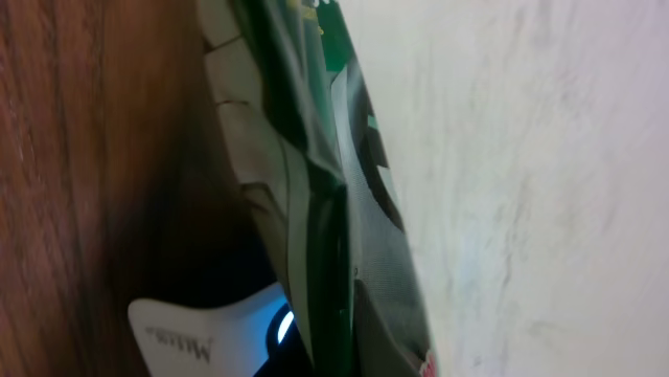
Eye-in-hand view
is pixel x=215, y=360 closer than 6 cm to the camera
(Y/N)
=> N
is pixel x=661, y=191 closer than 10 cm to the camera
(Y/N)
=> N
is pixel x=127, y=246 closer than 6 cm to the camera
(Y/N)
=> N
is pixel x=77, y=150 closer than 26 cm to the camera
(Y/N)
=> Y
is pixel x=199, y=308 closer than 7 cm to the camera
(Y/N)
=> N
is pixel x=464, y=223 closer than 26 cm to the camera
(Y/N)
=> Y
